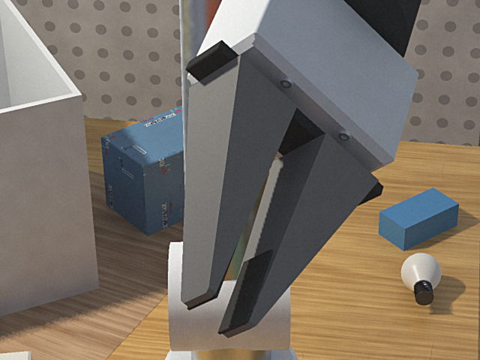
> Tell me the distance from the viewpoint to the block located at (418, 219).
102.3 centimeters
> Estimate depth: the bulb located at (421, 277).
95.6 centimeters
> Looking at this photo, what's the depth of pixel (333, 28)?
53.3 centimeters
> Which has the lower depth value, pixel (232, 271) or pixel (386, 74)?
pixel (386, 74)
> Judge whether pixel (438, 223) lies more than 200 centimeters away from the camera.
nope
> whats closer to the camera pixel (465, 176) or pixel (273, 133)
pixel (273, 133)
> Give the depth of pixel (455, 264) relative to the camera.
100.8 centimeters
